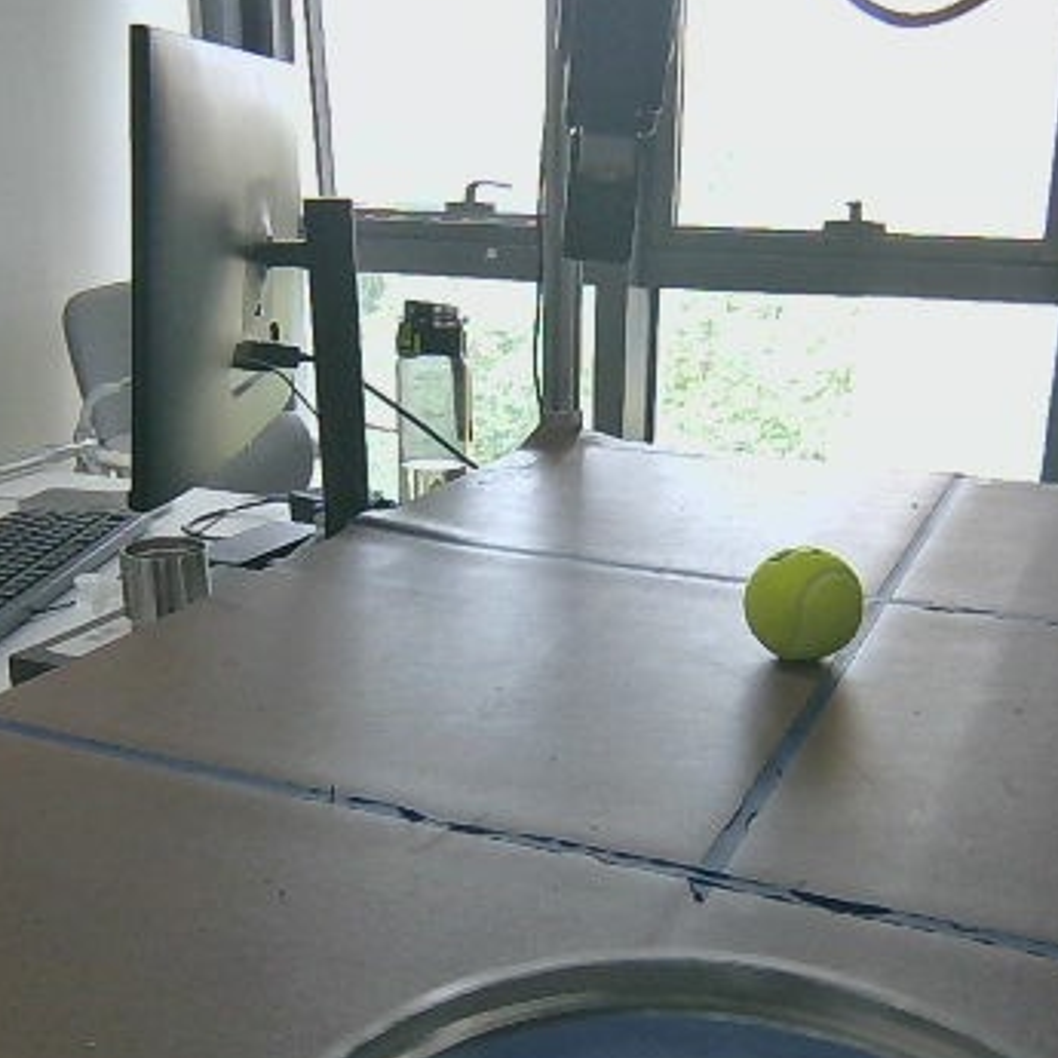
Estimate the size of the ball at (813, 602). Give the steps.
Physical size ~ 6.7 cm
Opposite edges: (743, 602), (863, 602)
Size in pixels = 863 - 743 = 120 px
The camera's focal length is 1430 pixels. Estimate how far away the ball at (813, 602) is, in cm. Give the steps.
Depth = focal length * physical size / size in pixels = 1430 * 6.7 / 120 = 79.8 cm
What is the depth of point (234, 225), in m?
1.126
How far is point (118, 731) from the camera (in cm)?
71.9
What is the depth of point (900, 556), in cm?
104.3
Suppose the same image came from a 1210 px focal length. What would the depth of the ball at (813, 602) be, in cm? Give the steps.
Depth = focal length * physical size / size in pixels = 1210 * 6.7 / 120 = 67.6 cm
